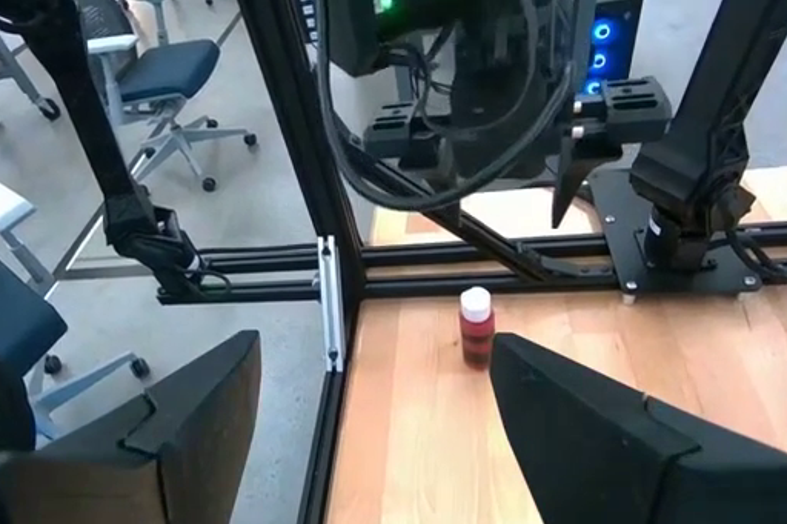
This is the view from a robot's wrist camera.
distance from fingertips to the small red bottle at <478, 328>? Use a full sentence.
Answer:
The small red bottle at <478, 328> is located 391 mm from the end effector's fingertips.
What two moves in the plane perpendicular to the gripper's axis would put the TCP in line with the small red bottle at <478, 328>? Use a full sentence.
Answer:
Aligning the claw with the small red bottle at <478, 328> in gripper coordinates takes 127 mm right and 165 mm down.
